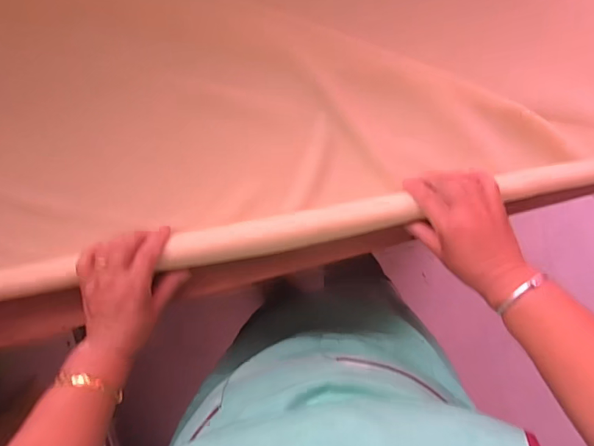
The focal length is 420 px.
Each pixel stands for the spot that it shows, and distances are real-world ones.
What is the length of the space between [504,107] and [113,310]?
465 millimetres

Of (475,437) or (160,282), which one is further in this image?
(160,282)

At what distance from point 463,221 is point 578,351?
14.6cm

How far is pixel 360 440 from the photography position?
0.22 m

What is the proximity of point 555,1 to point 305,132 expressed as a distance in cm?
32.0

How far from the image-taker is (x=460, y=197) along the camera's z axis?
42.1cm

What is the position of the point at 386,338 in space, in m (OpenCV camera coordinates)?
(0.121, 0.156, 0.569)

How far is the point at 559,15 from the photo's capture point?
0.49 meters

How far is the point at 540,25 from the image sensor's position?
495 mm

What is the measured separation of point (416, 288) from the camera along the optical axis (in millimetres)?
1109

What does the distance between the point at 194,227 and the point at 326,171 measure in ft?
0.54

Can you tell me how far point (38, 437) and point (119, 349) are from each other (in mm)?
95

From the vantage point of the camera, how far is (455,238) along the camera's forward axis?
1.344 feet

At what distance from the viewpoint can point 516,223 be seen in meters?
1.26

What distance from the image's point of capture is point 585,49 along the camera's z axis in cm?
49.2

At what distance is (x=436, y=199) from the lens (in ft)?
1.41

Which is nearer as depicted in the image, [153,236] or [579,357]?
[579,357]

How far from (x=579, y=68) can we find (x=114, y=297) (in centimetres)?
57.7

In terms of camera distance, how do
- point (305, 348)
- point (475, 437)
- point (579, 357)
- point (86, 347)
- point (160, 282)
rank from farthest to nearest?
point (305, 348) → point (160, 282) → point (86, 347) → point (579, 357) → point (475, 437)

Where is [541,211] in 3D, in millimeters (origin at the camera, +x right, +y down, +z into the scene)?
(719, -34, 1249)

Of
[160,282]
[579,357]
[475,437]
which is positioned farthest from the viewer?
[160,282]

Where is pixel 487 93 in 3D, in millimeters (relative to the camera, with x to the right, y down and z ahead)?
(206, -140, 462)

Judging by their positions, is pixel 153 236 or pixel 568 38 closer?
pixel 153 236
